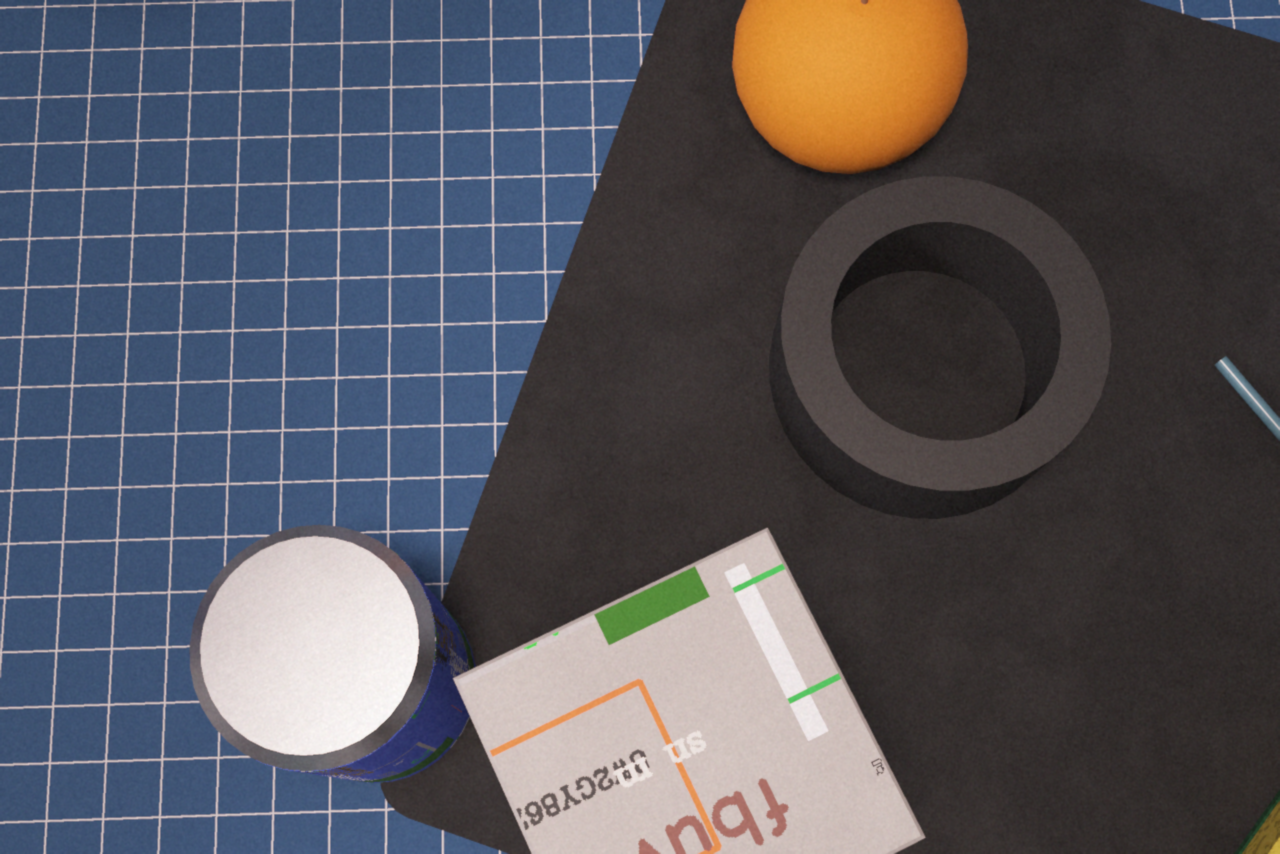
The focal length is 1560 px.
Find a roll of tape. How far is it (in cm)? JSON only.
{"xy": [979, 256], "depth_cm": 54.5}
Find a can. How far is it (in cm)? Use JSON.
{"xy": [329, 658], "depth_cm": 41.4}
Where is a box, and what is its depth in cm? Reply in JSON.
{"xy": [689, 724], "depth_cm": 32.4}
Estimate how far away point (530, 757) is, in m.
0.322
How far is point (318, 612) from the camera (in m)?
0.417
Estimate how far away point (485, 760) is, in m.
0.527
